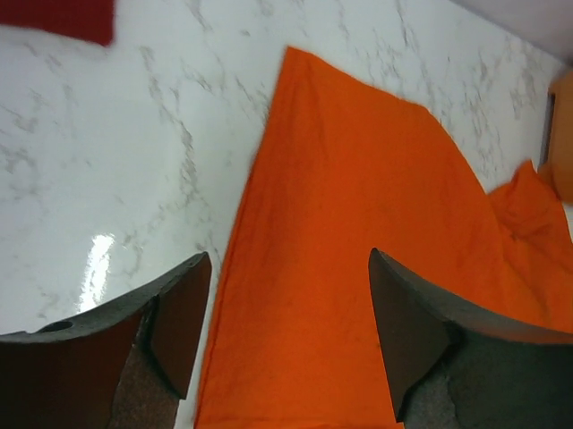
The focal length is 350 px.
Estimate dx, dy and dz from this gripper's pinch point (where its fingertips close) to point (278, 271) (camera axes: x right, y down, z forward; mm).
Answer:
(-13, 45, 252)

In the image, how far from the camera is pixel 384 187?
1.487 feet

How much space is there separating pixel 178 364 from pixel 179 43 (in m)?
0.361

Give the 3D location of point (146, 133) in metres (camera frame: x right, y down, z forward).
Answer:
(-0.149, -0.084, 0.357)

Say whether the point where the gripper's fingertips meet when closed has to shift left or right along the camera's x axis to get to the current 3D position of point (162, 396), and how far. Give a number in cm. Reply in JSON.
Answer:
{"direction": "left", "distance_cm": 3.4}

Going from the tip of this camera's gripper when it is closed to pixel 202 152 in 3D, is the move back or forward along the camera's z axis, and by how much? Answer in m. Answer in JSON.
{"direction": "forward", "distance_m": 0.228}

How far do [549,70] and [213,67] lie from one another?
1.863 ft

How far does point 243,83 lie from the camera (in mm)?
396

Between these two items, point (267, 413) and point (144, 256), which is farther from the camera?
point (267, 413)

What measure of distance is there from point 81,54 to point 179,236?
202 mm

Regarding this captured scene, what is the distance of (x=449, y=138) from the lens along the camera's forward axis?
49.2cm

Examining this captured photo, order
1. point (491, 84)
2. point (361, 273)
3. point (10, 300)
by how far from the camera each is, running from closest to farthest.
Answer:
point (10, 300) → point (361, 273) → point (491, 84)

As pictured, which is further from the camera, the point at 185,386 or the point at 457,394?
the point at 185,386

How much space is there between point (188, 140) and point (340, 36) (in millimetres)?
239

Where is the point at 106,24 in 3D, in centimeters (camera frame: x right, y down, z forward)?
(-18.0, -18.6, 33.6)

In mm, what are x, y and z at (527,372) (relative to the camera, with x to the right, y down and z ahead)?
(34, 22, 50)

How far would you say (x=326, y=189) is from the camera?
0.425m

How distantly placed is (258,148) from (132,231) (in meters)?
0.160

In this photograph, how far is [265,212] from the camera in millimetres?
398

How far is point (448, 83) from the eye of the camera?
19.92 inches

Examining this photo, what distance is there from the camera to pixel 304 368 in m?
0.408

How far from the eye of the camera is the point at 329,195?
1.401ft

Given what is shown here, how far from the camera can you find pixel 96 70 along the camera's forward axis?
0.343m

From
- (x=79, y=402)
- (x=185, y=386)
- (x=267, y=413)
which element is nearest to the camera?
(x=79, y=402)

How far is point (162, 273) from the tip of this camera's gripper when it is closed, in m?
0.250

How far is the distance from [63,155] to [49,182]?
2.9 cm

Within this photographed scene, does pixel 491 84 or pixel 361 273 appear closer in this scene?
pixel 361 273
